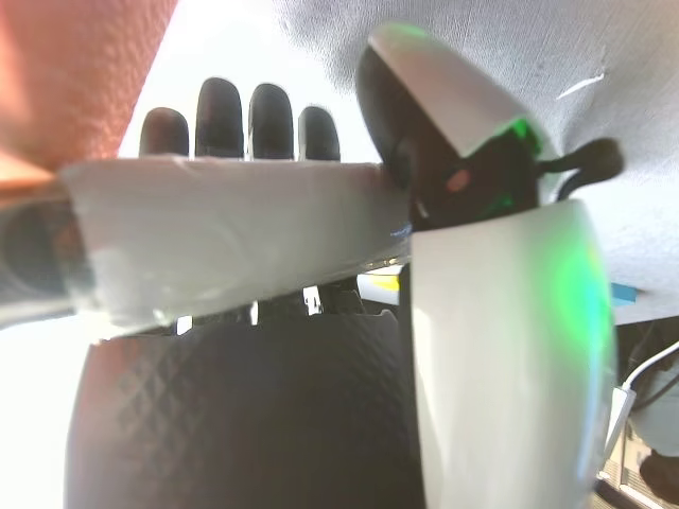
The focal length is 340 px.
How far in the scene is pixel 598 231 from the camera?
9.29 inches

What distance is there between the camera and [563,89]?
0.128 metres

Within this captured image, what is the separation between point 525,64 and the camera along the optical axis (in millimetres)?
121

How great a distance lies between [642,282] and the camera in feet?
1.032

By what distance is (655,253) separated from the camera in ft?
0.822

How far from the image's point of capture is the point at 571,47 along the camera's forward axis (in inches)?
4.34

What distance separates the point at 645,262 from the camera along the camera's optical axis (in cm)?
27.0

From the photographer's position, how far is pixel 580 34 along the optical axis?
10.6 cm

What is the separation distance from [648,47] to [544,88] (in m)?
0.033

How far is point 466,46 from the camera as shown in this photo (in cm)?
12.0

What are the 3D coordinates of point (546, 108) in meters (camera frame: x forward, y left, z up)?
(0.139, -0.086, 0.066)

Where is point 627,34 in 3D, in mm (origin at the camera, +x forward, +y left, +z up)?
(102, -91, 74)

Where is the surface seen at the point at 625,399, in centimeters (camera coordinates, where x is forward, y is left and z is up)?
(36.7, -32.2, -15.4)
